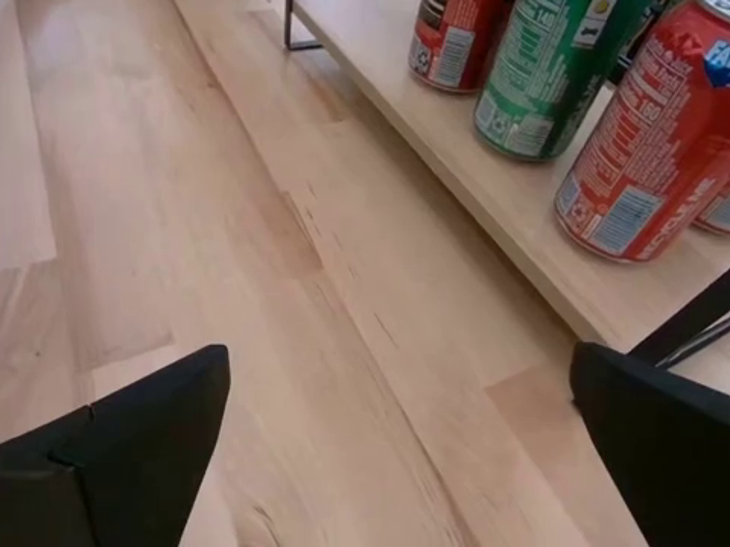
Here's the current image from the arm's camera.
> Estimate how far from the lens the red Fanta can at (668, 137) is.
Approx. 0.210 meters.
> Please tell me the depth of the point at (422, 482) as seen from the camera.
Approx. 0.223 meters.
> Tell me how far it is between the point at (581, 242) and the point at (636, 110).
Approx. 0.073 meters.
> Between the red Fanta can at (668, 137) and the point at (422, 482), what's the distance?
Approx. 0.185 meters.
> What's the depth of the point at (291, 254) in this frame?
Approx. 0.299 meters.
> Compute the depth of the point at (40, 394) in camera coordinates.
Approx. 0.222 meters.
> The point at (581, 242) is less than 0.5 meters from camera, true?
Yes.
